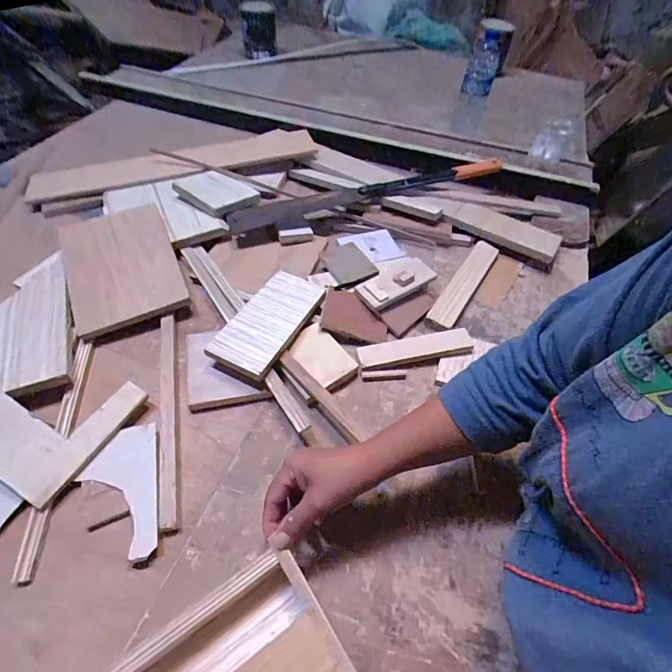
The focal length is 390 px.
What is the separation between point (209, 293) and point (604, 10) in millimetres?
1847

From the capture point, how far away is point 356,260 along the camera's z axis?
671 millimetres

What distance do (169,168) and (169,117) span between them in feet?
1.227

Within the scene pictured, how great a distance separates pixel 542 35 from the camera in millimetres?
1265

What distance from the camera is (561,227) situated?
30.00 inches

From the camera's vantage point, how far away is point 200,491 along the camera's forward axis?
0.456m

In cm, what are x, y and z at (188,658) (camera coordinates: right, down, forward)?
(-13.5, 29.5, 36.0)

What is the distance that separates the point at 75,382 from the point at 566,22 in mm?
1846

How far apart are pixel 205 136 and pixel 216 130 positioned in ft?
0.215

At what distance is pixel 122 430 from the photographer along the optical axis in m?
0.484

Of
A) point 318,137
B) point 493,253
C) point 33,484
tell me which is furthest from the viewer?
point 318,137

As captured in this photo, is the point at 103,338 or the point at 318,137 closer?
the point at 103,338

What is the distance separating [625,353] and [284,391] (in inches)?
14.42

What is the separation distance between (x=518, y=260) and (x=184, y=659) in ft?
2.398

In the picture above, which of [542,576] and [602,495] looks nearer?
[602,495]

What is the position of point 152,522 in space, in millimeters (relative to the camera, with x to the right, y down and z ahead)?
(-198, 201, 426)

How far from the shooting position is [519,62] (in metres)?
1.199

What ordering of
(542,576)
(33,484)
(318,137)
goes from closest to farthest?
(542,576) → (33,484) → (318,137)

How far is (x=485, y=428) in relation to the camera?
0.367m

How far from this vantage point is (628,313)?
10.65 inches

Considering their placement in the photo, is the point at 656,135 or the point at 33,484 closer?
the point at 33,484

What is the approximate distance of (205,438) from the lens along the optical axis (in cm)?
50.1

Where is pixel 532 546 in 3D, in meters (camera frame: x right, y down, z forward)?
(0.155, 0.166, 0.310)
